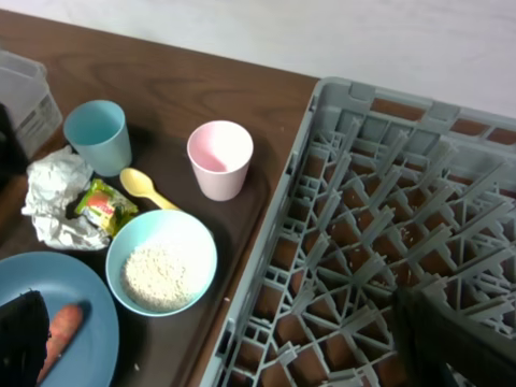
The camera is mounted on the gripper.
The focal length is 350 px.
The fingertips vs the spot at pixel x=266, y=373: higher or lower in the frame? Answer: The fingertips are higher in the frame.
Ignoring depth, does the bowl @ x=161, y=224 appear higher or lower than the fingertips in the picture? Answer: The bowl @ x=161, y=224 is higher in the picture.
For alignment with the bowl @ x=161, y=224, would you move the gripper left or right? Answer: Pretty sure it's left.
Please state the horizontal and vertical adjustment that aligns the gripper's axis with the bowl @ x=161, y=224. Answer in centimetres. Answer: The gripper should go 6.1 cm left and 13.5 cm down.
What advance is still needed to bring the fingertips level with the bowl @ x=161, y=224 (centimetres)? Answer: It's 28.8 cm.
